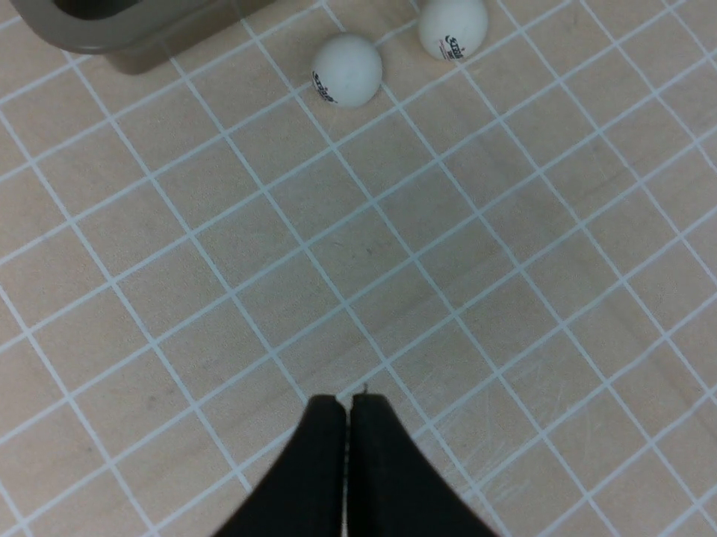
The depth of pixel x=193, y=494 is 0.332 metres.
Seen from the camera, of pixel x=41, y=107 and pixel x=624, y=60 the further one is pixel x=624, y=60.
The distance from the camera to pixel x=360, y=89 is 0.366 metres.
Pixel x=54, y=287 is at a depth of 0.345 metres.
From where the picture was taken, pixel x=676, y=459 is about 0.377 metres away.
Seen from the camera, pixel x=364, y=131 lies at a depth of 0.393 metres.
